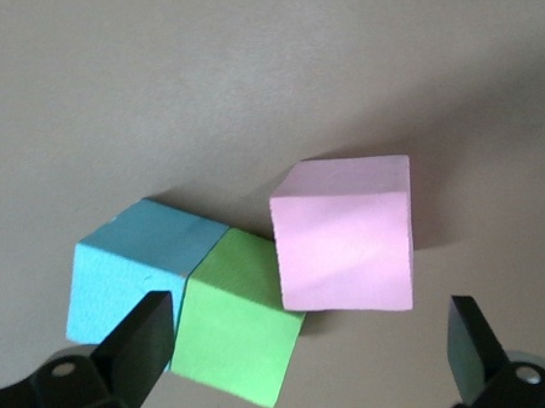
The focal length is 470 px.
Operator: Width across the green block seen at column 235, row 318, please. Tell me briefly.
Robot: My estimate is 6 cm.
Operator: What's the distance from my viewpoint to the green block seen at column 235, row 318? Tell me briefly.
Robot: Its depth is about 23 cm.
